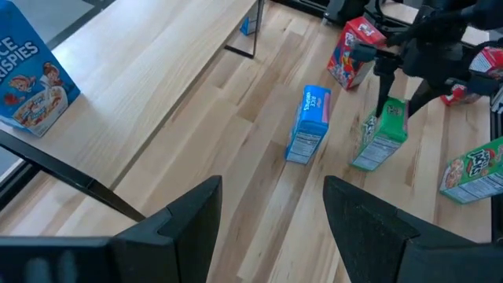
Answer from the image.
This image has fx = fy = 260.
Query: How much jaw opening does the blue cereal box at (310, 129) require?
Options: 46 mm | 90 mm
Result: 46 mm
Query: Order the green box at (472, 180) and the red cereal box at (488, 60) by distance to the camera: which is closest?
Options: the red cereal box | the green box
Result: the green box
Query: From this vantage point, how far off is the blue cereal box at (310, 129)?
Options: 363 mm | 206 mm
Result: 363 mm
